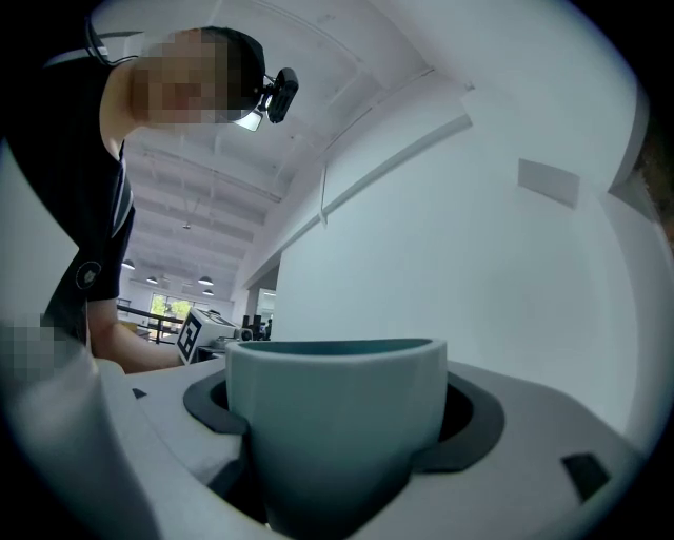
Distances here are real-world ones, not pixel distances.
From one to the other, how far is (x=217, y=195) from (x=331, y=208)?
262.7 centimetres

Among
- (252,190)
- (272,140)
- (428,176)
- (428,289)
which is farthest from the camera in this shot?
(252,190)

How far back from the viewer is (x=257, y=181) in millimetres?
2139

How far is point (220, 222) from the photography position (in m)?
2.923

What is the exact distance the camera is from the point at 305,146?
67.04 inches

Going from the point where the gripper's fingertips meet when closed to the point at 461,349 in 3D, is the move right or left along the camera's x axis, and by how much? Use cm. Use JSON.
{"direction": "right", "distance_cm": 42.5}

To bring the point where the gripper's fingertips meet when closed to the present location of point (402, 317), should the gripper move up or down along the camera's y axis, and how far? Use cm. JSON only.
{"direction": "down", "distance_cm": 13.4}

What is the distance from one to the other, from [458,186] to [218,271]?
17.606ft

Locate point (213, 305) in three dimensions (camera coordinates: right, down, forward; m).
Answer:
(-3.708, 0.940, 3.916)

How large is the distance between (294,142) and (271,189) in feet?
2.861

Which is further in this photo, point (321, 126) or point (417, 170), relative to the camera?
point (321, 126)

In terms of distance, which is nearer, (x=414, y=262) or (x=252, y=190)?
(x=414, y=262)

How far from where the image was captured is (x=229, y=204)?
2597 mm

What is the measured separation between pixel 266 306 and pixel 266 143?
311.2cm

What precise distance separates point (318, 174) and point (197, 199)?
258.9 cm

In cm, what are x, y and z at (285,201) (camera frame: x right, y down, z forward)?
(-75.8, -102.0, 209.0)

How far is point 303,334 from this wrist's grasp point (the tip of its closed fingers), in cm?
113.6

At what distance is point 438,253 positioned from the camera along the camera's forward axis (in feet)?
1.876

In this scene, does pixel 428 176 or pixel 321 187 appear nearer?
pixel 428 176

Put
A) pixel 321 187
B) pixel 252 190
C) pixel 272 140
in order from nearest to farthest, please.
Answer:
1. pixel 321 187
2. pixel 272 140
3. pixel 252 190

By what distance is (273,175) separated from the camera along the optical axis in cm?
216.5

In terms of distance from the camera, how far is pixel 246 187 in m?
2.152

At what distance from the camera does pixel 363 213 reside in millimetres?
941

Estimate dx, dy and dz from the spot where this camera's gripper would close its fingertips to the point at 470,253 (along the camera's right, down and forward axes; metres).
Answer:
(0.483, -0.125, 0.371)

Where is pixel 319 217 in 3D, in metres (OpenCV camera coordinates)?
(-0.164, -0.470, 1.292)

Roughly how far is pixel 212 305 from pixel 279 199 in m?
3.817

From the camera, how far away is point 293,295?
4.545 ft
